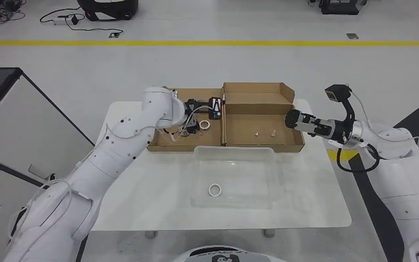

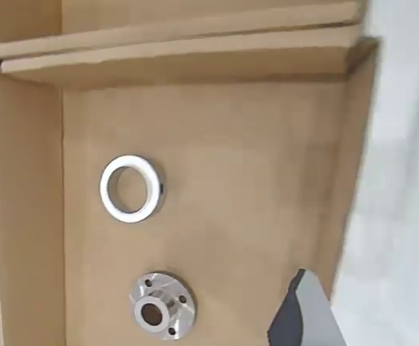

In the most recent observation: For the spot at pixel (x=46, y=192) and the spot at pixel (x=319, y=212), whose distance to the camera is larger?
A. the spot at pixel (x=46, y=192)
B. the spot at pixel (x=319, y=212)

A

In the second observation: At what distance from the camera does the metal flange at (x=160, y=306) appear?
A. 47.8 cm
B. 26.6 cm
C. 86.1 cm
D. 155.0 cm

B

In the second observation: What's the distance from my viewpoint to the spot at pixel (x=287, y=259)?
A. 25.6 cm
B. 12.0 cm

A

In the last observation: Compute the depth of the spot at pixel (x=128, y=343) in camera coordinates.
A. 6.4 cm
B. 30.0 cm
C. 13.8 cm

B

